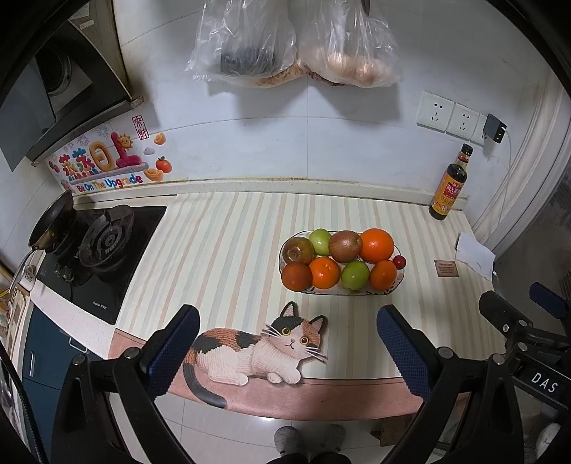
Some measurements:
Tell me the distance from the viewpoint to the spot at pixel [225, 418].
1. 82.7 cm
2. 20.7 cm
3. 41.4 cm
4. 10.4 cm
Answer: 1
What is the distance between the camera and the spot at pixel [440, 327]?
1. 36.3 cm
2. 118.2 cm
3. 65.5 cm
4. 20.1 cm
Answer: 1
I want the one farther from the camera, the spot at pixel [308, 347] or the spot at pixel [197, 212].
1. the spot at pixel [308, 347]
2. the spot at pixel [197, 212]
Answer: 2
Distance, the spot at pixel [440, 327] to the spot at pixel [225, 418]?
1. 212.5 cm
2. 107.8 cm
3. 825.9 cm
4. 418.9 cm
Answer: 2
From where this photo was taken, how far away is the spot at pixel [470, 265]?
1. 95.9 cm
2. 64.5 cm
3. 43.3 cm
4. 29.1 cm
Answer: 3
The spot at pixel [197, 212] to the spot at pixel [308, 347], how far?
1. 98.2 cm
2. 46.7 cm
3. 10.6 cm
4. 22.2 cm
Answer: 2
how far away is the spot at pixel [470, 265] from the spot at pixel [204, 260]
1. 97.5 cm
2. 69.0 cm
Answer: 2
